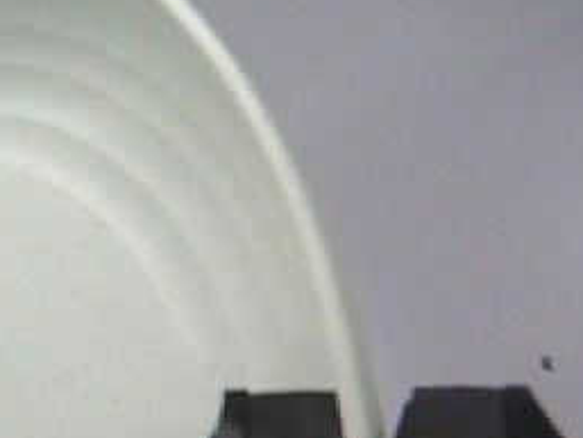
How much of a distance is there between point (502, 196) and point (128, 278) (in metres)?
1.443

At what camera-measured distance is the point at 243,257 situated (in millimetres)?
165

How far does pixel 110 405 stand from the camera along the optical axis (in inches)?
7.84

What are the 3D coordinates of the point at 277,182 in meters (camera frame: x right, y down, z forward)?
(-0.002, -0.005, 0.142)

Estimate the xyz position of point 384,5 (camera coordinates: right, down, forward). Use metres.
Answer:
(0.177, -0.411, 2.148)

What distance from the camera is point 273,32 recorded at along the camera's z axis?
2.281 m

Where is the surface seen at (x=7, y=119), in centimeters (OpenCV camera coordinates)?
(-5.5, -2.0, 22.5)

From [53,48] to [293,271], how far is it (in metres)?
0.087

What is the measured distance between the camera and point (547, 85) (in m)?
1.744

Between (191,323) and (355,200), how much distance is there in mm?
1587

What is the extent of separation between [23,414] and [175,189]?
5.1 centimetres

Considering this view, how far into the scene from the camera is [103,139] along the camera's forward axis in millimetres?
219

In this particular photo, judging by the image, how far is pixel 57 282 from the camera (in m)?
0.218

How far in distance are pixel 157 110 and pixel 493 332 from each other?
1305mm

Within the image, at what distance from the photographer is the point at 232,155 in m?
0.156

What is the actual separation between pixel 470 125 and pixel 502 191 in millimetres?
182

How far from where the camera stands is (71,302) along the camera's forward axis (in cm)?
21.5

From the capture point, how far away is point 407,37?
2031 mm
